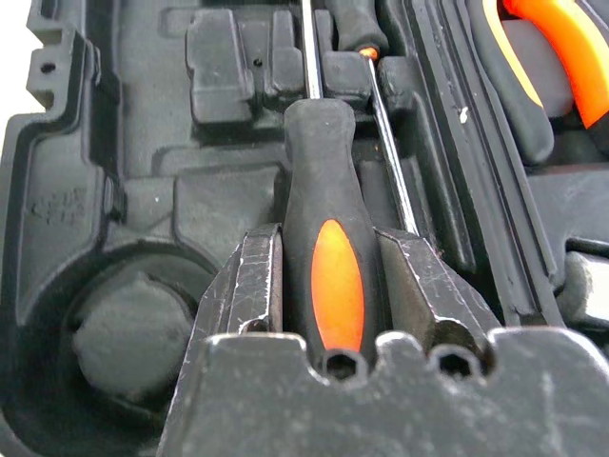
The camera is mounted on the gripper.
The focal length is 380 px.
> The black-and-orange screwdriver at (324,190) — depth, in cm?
9.0
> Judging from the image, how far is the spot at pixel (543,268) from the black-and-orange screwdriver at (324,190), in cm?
7.3
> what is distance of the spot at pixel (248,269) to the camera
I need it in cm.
7.3
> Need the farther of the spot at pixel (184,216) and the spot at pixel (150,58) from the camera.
spot at pixel (150,58)
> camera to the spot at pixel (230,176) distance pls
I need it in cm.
12.2
